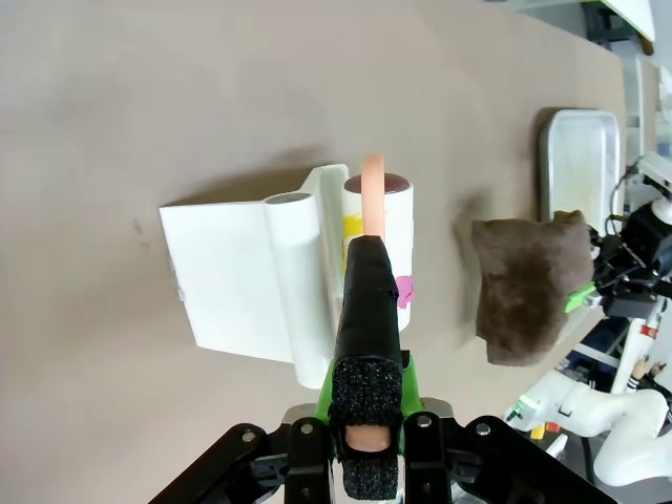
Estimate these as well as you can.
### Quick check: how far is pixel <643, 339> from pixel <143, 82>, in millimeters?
Somewhere around 2441 mm.

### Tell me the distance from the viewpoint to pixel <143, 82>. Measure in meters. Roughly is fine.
0.19 m or so.

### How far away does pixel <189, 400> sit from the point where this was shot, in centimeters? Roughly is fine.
It's 27 cm away.

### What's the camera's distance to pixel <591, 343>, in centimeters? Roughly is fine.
Pixel <591, 343> sits about 187 cm away.

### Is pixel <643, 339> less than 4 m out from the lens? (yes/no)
yes

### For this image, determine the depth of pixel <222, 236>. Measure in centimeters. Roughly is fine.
Roughly 21 cm.

